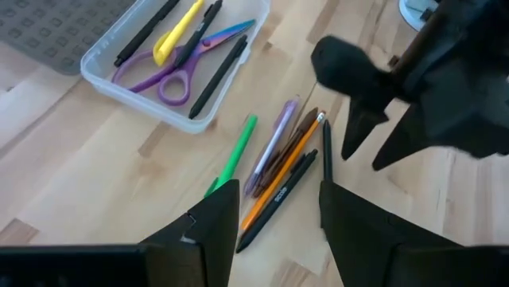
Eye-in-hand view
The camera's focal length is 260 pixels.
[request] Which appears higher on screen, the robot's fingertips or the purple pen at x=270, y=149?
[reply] The purple pen at x=270, y=149 is higher in the picture.
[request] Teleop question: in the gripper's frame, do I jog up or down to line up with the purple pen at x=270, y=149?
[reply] To aim directly at the purple pen at x=270, y=149, the end effector must shift, in its own frame, down.
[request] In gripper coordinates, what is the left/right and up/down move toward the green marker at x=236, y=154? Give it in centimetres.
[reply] You'd move 3.4 cm to the left and 5.3 cm down.
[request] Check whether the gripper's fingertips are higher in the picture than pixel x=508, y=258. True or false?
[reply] True.
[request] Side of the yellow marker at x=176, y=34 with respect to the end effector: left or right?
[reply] I'd say left.
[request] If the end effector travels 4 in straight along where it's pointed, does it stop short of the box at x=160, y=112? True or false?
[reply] true
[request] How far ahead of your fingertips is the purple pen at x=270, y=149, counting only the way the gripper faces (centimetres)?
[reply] Around 19.6 cm forward.
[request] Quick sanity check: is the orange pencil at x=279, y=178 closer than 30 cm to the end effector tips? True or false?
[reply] true
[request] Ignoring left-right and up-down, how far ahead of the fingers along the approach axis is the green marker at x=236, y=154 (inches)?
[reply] Around 7.0 in to go.
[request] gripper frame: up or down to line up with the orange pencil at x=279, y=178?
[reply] It's down in the gripper's frame.
